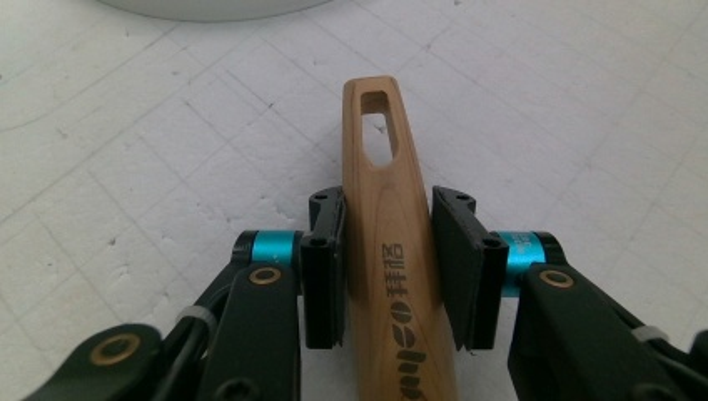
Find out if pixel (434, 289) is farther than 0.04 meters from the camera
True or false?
true

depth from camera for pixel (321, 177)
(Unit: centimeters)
12.0 centimeters

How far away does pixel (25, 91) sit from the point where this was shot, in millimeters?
133 millimeters

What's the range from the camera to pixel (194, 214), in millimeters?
116 millimeters

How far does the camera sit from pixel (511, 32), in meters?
0.143 meters

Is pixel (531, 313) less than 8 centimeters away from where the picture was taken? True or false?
true

